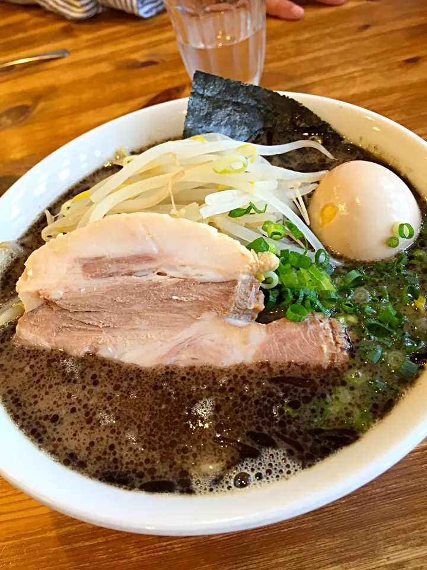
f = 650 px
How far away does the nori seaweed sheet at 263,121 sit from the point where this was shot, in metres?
I'd estimate 0.34 m.
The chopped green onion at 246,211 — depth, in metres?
0.29 m, roughly.
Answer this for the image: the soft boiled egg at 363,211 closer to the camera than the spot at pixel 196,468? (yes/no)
No.
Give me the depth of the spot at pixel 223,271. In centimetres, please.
The depth is 26 cm.
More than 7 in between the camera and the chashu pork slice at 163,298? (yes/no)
Yes.
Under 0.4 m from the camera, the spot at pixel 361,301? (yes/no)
Yes.
